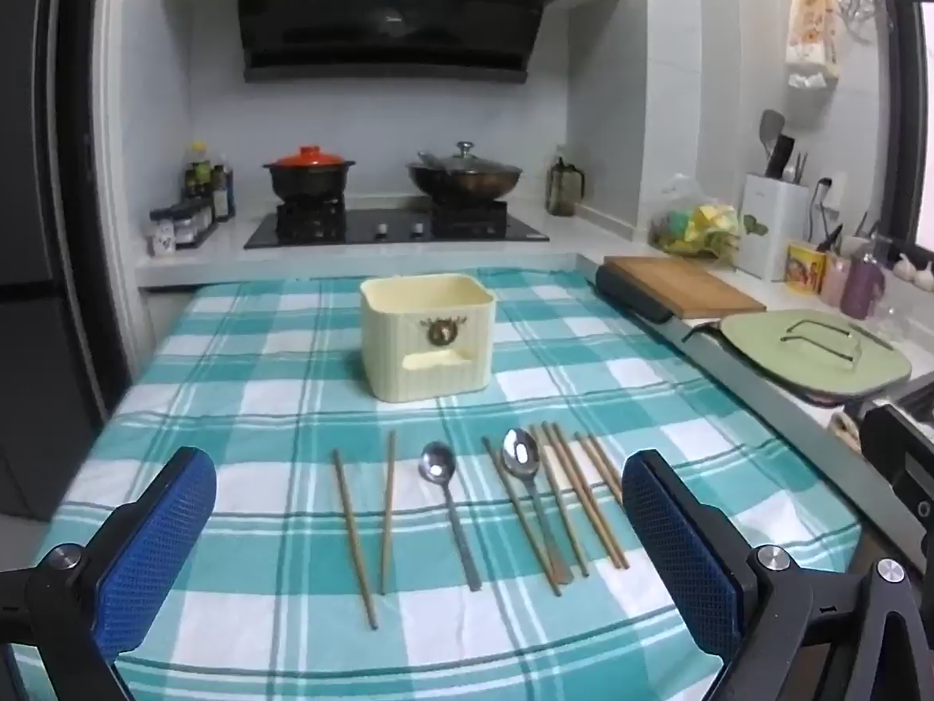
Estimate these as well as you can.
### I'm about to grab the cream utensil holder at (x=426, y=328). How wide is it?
Around 6.3 inches.

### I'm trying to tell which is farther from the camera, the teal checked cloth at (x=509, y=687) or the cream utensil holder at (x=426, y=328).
The cream utensil holder.

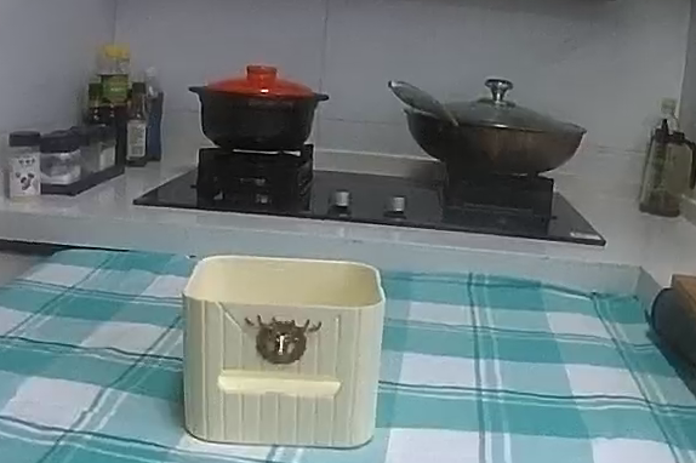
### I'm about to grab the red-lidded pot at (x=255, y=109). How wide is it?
Around 7.9 inches.

